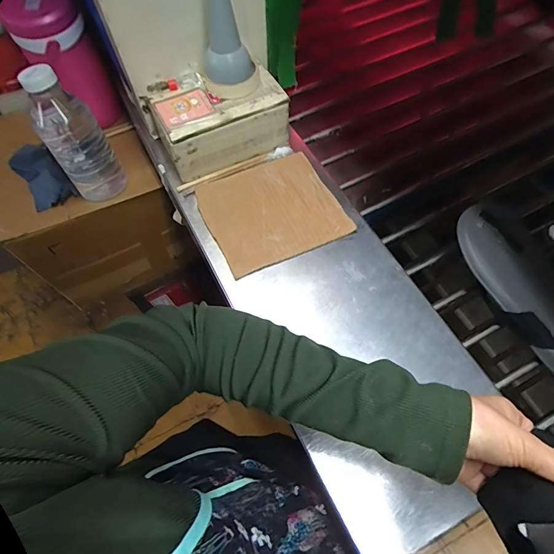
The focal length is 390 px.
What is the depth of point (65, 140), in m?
0.621
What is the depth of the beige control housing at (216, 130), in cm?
64.1
